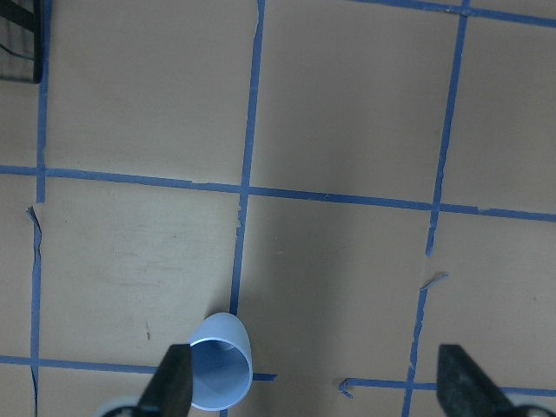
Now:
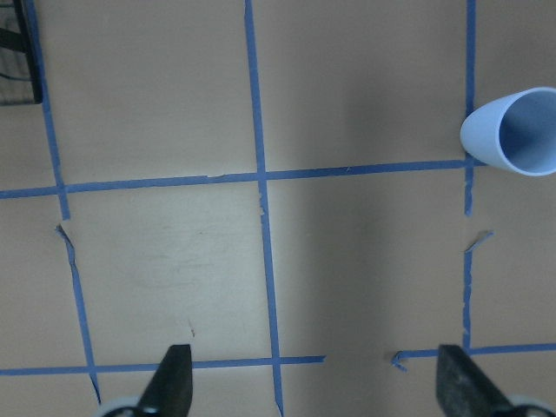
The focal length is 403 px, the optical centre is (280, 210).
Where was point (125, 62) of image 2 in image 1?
[131, 61]
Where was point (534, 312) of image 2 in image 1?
[476, 355]
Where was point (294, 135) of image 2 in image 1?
[281, 156]
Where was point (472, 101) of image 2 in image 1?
[445, 151]
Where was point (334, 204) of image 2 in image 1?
[309, 227]
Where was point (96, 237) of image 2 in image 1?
[68, 225]
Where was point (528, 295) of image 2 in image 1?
[472, 338]
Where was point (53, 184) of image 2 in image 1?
[34, 165]
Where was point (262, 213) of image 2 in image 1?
[239, 225]
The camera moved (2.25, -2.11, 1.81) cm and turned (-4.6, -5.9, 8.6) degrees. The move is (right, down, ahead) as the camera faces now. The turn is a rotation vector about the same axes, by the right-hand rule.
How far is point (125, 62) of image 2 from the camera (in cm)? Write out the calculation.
In image 1: (131, 61)
Lens distortion: small
Corrected for the turn = (131, 61) rotated by (4.6, 5.9, -8.6) degrees = (150, 50)
Parallax in x = 150 - 125 = 25 px
Pixels from centre = 150 - 280 = -130 px
Depth = (focal length * move right - pixels from centre * move ahead) / parallax = (403 * 2.25 - (-130) * 1.81) / 25 = (906.75 - (-235.3)) / 25 = 1142.05 / 25 = 45.7 cm
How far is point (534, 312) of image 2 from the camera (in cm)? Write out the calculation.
In image 1: (476, 355)
Lens distortion: small
Corrected for the turn = (476, 355) rotated by (4.6, 5.9, -8.6) degrees = (543, 292)
Parallax in y = 292 - 312 = -20 px
Pixels from centre = 292 - 210 = 82 px
Depth = (focal length * move down - pixels from centre * move ahead) / parallax = (403 * (-2.11) - 82 * 1.81) / (-20) = (-850.33 - 148.42) / (-20) = -998.75 / (-20) = 49.9 cm
